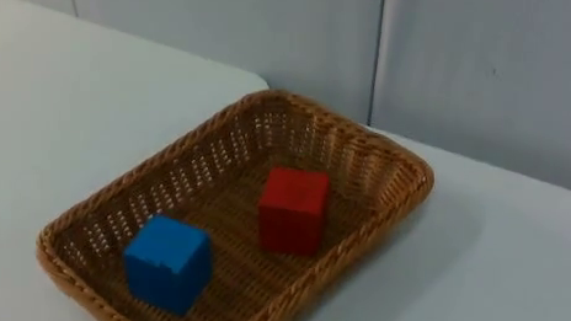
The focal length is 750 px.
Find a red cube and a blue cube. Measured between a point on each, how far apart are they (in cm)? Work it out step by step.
Red cube: pixel (293, 198), depth ≈ 59.8 cm
Blue cube: pixel (170, 256), depth ≈ 56.2 cm
Difference across the image ≈ 10.7 cm
Depth difference = 59.8 - 56.2 = 3.6 cm
Total distance = sqrt(difference across the image^2 + depth difference^2) = sqrt(10.7^2 + 3.6^2) = 11.3 cm
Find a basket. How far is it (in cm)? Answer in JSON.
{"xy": [203, 182], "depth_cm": 67.7}
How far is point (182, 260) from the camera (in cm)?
55.9
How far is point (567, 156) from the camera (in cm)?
68.2
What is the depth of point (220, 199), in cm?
67.7
